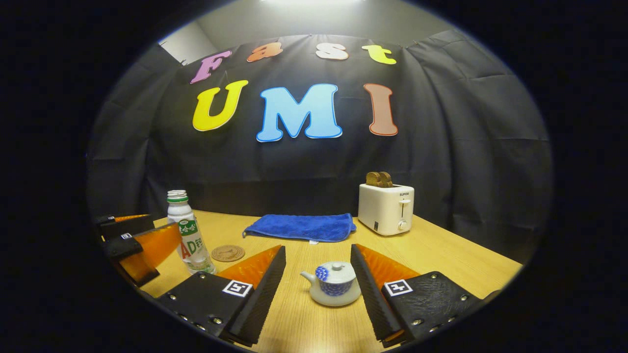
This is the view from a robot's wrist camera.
how far is point column 209, row 190 from point column 222, row 78 in real life
(Unit: m) No need to be exact. Number only.
0.71
how far is point column 218, row 213 from point column 325, row 274 in real life
(Unit: m) No need to be exact. Number only.
0.71
how far is point column 336, row 113 from point column 253, row 273 in real life
(Unit: m) No need to be exact. Number only.
0.68
camera to point column 218, row 213 distance pls
(Unit: m) No need to be exact. Number only.
0.67
What distance separates point column 336, row 113 from the camera (m)? No need to be exact. Number only.
0.62
Guess how far point column 209, row 190 is from the lens. (Unit: m) No need to be exact. Number only.
0.64
Estimate depth: point column 403, row 174. (Unit: m) No need to be exact. Number only.
0.66
Let me know whether point column 325, row 274 is farther from the camera than 0.1 m.
yes
